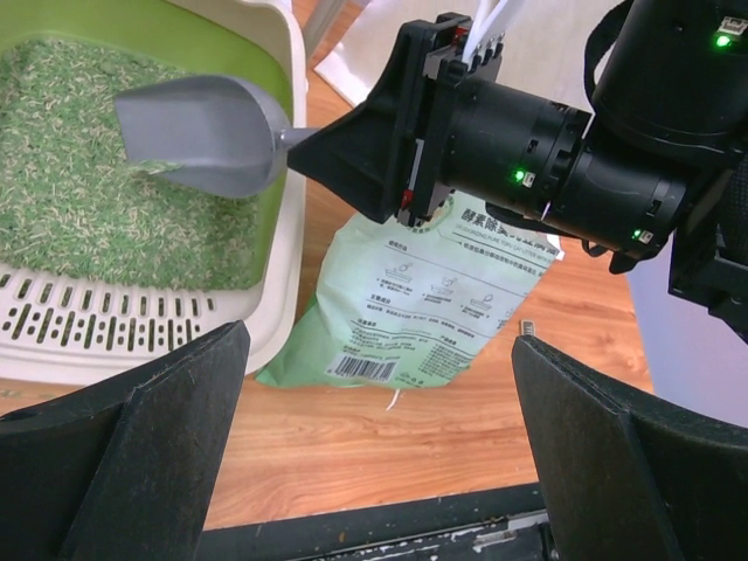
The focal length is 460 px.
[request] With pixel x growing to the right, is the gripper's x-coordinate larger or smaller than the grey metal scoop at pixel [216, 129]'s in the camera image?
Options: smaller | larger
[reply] larger
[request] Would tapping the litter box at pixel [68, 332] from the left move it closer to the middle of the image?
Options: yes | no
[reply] yes
